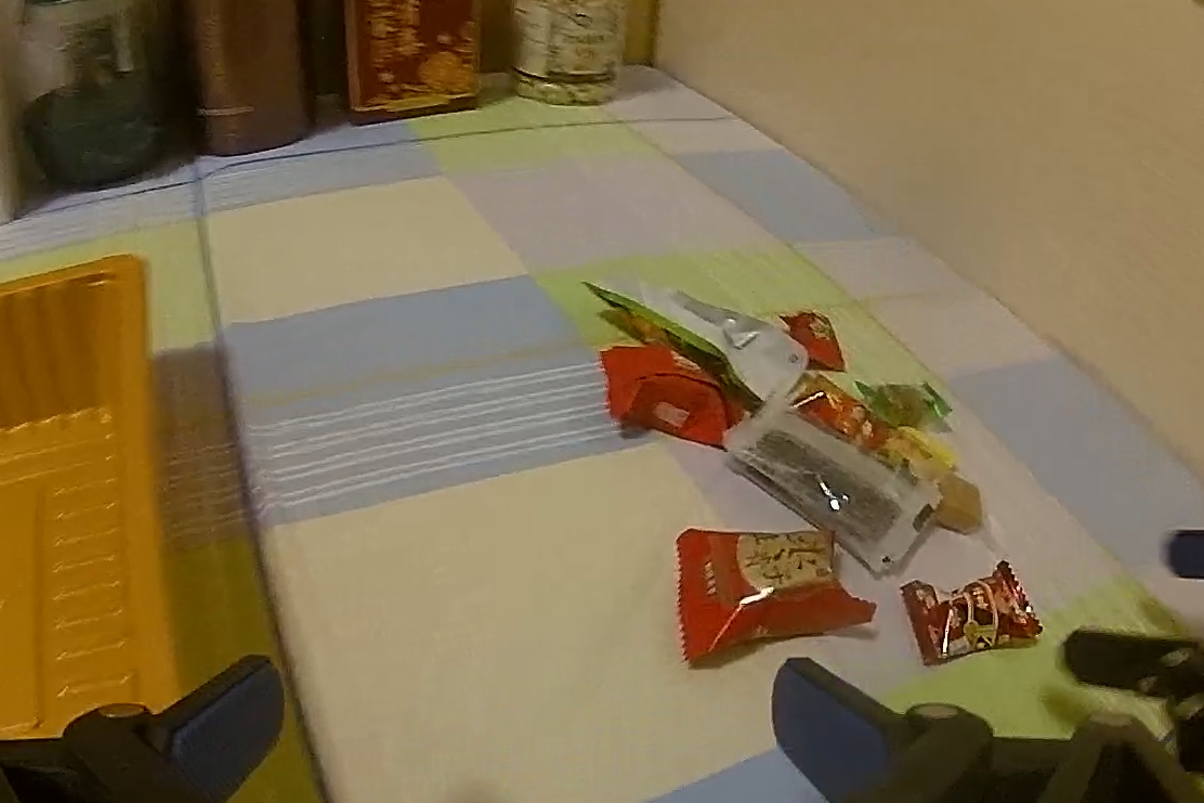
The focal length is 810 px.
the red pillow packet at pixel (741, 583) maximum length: 6 cm
